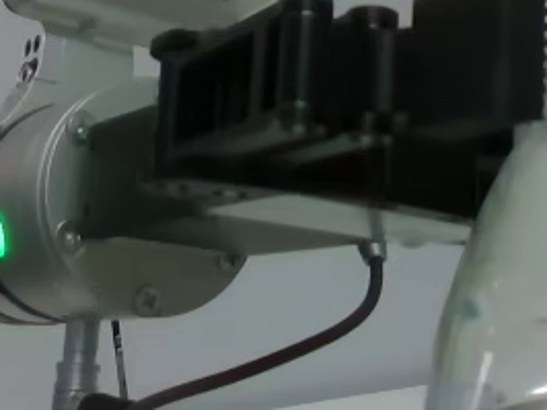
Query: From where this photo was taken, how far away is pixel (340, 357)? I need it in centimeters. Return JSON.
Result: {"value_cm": 77.2}
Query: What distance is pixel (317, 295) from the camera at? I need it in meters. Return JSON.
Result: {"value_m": 0.760}
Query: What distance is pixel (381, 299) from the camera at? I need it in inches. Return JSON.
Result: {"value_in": 30.3}
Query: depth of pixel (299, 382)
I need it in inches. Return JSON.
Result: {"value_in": 30.3}
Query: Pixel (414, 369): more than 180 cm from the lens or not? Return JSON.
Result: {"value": false}
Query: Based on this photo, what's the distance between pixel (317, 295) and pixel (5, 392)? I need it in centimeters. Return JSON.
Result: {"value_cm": 19.0}
